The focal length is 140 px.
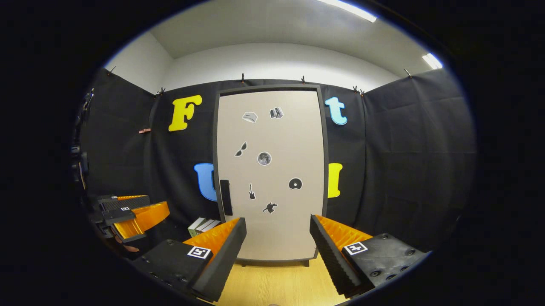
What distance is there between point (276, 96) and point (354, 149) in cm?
96.5

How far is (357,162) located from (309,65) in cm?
121.0

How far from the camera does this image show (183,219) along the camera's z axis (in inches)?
32.30

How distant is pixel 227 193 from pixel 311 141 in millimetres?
343

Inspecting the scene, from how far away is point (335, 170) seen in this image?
1.04 metres

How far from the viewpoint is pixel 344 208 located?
1061 millimetres

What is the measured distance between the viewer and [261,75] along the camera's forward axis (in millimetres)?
1051

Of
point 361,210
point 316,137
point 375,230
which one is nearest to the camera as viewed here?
point 316,137

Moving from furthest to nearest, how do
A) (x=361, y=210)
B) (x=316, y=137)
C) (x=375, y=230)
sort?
1. (x=361, y=210)
2. (x=375, y=230)
3. (x=316, y=137)

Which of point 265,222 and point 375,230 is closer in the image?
point 265,222

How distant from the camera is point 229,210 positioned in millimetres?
431

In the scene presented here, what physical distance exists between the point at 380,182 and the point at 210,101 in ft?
4.92

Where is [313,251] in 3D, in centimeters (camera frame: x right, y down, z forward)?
(17.0, 46.2, 42.7)

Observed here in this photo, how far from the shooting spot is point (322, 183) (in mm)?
425

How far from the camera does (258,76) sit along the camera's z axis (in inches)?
41.18

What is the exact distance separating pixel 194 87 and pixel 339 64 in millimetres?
1577

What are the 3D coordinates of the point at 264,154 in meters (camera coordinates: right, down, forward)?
(-0.029, -0.009, 0.437)

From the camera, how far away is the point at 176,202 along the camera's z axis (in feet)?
2.66

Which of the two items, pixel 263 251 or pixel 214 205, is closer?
pixel 263 251

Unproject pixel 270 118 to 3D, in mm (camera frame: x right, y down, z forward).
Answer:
(-10, -142, 436)

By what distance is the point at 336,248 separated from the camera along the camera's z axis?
6.9 cm

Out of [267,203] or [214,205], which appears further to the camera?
[214,205]

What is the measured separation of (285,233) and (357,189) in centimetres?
96.4
